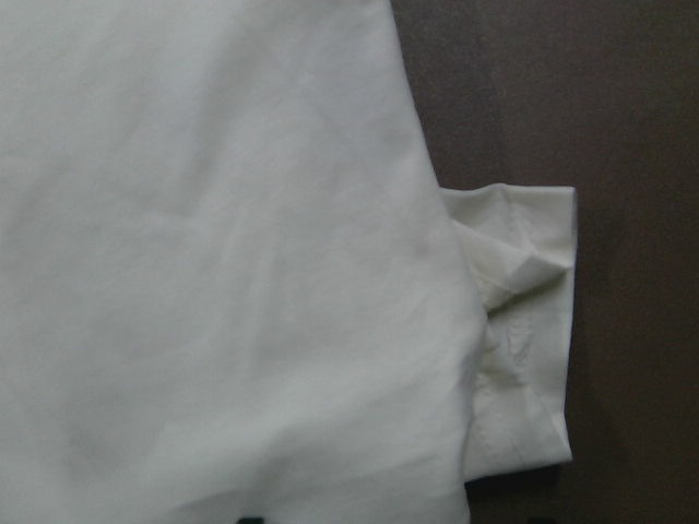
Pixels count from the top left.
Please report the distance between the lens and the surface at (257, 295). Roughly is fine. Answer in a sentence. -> I'd say 6 inches.
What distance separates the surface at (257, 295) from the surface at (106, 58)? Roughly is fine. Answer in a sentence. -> They're about 4 inches apart.
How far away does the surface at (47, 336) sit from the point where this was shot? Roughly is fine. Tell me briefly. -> Around 7 inches.
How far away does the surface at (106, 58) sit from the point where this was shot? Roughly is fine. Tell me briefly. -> Roughly 7 inches from the viewpoint.
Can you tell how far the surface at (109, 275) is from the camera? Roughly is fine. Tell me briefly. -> Maybe 6 inches.
